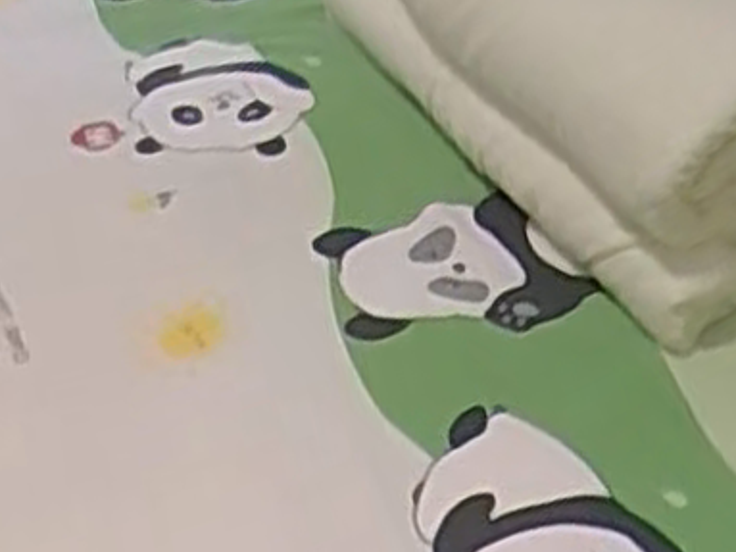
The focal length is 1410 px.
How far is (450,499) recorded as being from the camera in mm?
906

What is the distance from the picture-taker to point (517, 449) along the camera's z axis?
0.935 m

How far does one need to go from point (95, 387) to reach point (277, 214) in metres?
0.226

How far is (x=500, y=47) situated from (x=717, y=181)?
0.225m

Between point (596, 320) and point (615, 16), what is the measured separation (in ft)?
0.723

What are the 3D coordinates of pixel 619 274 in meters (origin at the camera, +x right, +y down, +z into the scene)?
(0.184, -0.001, 1.026)

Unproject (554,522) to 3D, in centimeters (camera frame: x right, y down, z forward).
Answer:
(11.6, 15.3, 88.0)

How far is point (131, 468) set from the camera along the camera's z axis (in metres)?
0.960

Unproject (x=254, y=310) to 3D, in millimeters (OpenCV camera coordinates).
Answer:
(-86, 26, 1083)

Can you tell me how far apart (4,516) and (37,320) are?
18.5 cm

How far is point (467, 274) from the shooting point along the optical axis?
1.092 m

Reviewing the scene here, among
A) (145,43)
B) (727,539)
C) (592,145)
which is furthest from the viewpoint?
(145,43)

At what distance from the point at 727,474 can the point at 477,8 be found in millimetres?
414

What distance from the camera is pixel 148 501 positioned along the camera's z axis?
93.0cm

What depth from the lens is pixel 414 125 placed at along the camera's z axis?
1239 mm

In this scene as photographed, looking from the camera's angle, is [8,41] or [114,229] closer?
[114,229]

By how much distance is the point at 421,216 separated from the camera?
1.138 meters

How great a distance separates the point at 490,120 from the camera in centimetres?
113.4

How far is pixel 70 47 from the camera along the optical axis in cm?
135.6

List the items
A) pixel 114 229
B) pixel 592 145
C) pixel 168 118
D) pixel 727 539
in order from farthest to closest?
pixel 168 118, pixel 114 229, pixel 592 145, pixel 727 539

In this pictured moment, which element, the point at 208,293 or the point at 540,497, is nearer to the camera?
the point at 540,497

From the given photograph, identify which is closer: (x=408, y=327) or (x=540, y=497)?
(x=540, y=497)

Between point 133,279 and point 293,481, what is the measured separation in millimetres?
249
